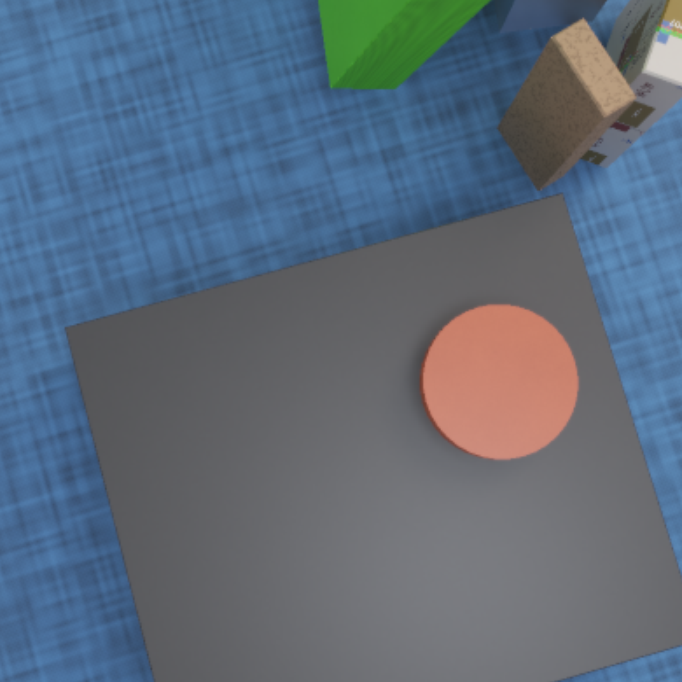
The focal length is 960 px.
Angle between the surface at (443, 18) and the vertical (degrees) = 0°
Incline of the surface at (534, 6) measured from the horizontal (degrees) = 90°
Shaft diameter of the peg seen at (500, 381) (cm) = 5.2 centimeters
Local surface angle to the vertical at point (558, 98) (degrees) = 0°
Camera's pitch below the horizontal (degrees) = 83°
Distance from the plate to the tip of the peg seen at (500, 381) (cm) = 1.0 centimeters
